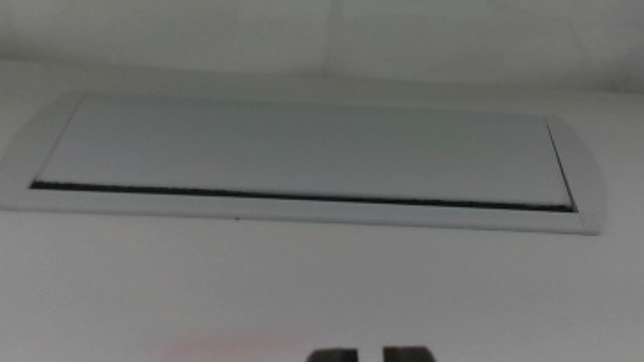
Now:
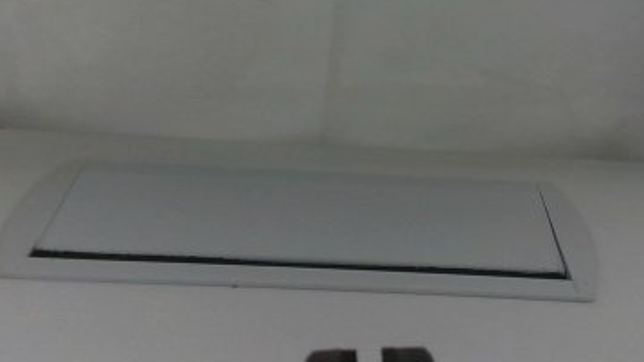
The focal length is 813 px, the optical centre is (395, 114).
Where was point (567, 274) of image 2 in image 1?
[574, 207]
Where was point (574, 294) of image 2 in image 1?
[580, 227]
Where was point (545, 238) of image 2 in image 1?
[552, 171]
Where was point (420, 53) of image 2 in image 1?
out of view
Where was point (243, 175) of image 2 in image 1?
[245, 107]
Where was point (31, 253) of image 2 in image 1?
[32, 184]
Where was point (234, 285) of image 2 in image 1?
[238, 218]
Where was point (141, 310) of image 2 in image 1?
[144, 243]
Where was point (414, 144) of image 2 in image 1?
[419, 76]
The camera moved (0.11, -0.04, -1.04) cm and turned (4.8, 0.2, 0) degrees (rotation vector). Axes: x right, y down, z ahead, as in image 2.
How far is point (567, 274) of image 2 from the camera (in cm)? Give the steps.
Same point in image 1: (574, 207)
Lens distortion: small
With the camera's turn undone = (574, 207) rotated by (-4.8, -0.2, 0) degrees = (573, 277)
Shift in x = 573 - 567 = 6 px, too small to triangulate
Estimated depth ~ 45.8 cm
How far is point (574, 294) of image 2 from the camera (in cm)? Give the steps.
Same point in image 1: (580, 227)
Lens distortion: small
With the camera's turn undone = (580, 227) rotated by (-4.8, -0.2, 0) degrees = (580, 297)
Shift in x = 580 - 574 = 6 px, too small to triangulate
Estimated depth ~ 43.7 cm
